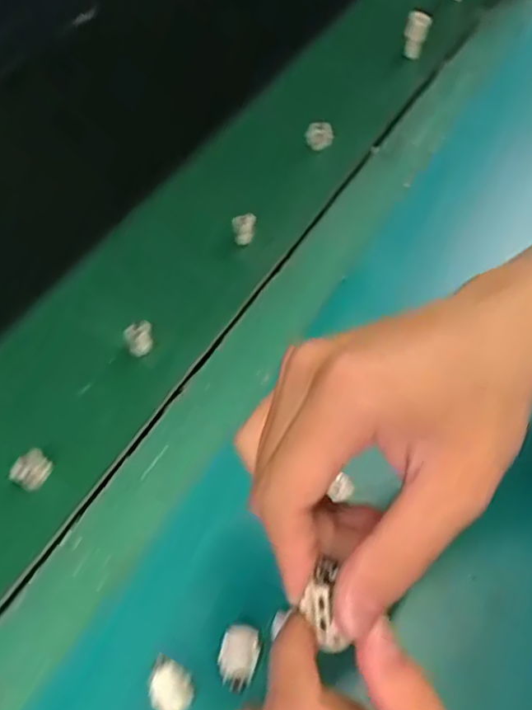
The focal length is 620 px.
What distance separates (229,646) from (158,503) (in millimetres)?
92

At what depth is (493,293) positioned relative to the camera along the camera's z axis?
0.841 feet

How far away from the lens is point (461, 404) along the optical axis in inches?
8.47

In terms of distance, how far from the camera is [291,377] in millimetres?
215

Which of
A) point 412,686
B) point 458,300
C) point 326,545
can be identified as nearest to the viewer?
point 412,686

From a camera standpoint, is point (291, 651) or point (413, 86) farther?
point (413, 86)

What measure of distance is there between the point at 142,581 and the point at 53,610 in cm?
5.2

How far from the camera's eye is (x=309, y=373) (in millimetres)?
212

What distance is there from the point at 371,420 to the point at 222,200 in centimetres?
87.2

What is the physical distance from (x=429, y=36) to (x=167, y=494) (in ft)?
1.94

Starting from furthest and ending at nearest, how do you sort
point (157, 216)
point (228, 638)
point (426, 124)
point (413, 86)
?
point (157, 216)
point (413, 86)
point (426, 124)
point (228, 638)

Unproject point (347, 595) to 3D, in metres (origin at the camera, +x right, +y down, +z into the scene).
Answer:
(0.026, 0.076, 0.196)

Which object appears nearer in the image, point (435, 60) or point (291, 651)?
point (291, 651)

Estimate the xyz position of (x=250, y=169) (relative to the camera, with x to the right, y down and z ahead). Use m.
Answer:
(-0.023, -0.286, 0.966)

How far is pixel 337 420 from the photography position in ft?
0.63

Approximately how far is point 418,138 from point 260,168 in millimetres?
357

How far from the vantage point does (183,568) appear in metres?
0.38

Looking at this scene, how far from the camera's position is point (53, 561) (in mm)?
367

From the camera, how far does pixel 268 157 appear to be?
3.088ft

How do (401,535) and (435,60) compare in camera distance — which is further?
(435,60)

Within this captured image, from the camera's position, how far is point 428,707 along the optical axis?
198mm

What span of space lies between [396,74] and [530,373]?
1.949ft

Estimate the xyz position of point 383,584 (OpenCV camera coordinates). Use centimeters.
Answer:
(3.7, 7.3, 19.8)
